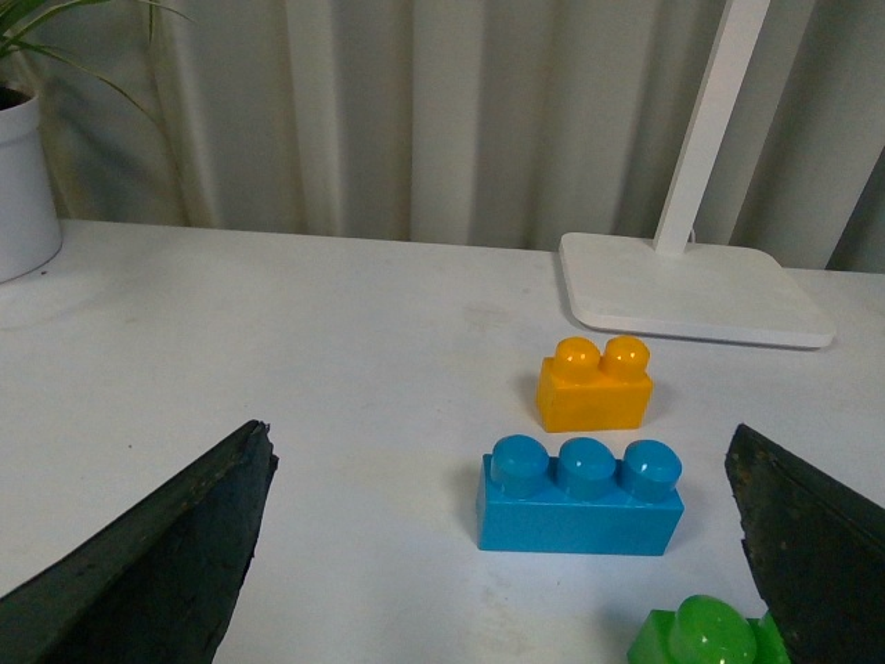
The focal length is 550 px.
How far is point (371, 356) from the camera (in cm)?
42.0
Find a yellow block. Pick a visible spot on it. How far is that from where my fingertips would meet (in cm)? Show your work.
Where the fingertips would meet: pixel (497, 440), depth ≈ 10.2 cm
Yellow block: pixel (596, 383), depth ≈ 34.1 cm
Forward = object depth - fingertip depth = 34.1 - 10.2 = 23.9 cm
Right of the fingertips ≈ 8.5 cm
Down from the fingertips ≈ 0.9 cm
Total distance = √(forward² + right² + down²) = √(23.9² + 8.5² + 0.9²) = 25.4 cm
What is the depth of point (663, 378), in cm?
41.3
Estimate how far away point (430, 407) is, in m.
0.374
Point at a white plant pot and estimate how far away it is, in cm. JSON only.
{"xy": [22, 179], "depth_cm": 46.3}
